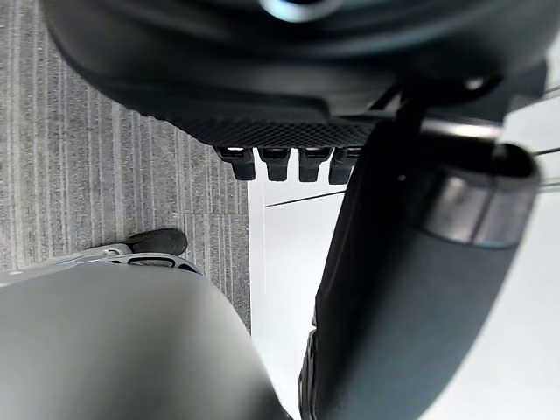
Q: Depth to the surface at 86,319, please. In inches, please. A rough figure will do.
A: 3in
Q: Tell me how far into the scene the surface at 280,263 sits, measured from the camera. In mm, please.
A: 524mm
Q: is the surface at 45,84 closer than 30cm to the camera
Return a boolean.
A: False
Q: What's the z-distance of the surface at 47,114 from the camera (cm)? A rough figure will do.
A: 46cm
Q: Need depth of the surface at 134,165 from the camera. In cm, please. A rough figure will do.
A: 53cm
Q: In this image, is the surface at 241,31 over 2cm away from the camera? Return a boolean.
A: True
